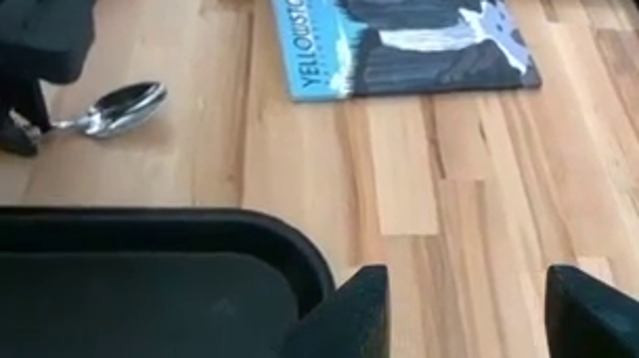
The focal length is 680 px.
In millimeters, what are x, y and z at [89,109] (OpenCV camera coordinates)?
(-161, -49, 509)

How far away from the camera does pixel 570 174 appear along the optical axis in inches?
20.16

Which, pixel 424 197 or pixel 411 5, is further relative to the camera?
pixel 411 5

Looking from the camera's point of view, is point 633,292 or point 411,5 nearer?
point 633,292

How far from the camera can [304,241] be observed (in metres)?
0.427

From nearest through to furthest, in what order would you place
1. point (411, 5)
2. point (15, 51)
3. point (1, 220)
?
1. point (15, 51)
2. point (1, 220)
3. point (411, 5)

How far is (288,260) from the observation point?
432 mm

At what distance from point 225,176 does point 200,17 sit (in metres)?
0.178

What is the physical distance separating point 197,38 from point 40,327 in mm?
269

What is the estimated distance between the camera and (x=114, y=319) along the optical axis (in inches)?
16.10

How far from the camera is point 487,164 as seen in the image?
51.2 cm

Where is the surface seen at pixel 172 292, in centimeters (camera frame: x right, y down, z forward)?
(-8.6, 6.8, 42.2)

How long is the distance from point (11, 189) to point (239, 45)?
0.208 meters

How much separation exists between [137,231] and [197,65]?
0.173 metres

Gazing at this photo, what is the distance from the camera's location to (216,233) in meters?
0.437

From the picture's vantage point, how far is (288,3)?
0.605 m

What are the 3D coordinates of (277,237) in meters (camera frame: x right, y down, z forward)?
(-0.024, 0.036, 0.431)

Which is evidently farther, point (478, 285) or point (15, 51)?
point (478, 285)

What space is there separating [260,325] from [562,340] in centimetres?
33.1

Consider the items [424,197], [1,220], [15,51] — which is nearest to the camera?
[15,51]

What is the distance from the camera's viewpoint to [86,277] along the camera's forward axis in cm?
42.6

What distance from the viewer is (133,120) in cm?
50.3

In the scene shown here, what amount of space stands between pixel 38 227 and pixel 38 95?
0.303 feet
